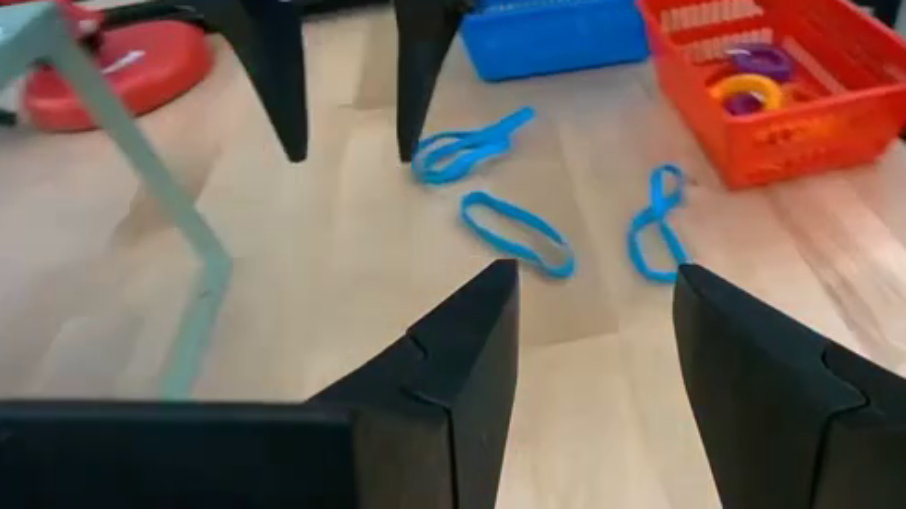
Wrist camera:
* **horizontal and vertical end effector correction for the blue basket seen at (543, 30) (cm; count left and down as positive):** (+0.6, -1.3)
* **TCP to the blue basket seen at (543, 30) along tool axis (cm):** 32.4
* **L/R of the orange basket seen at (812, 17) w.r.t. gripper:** right
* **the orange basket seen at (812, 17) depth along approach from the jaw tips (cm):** 29.1
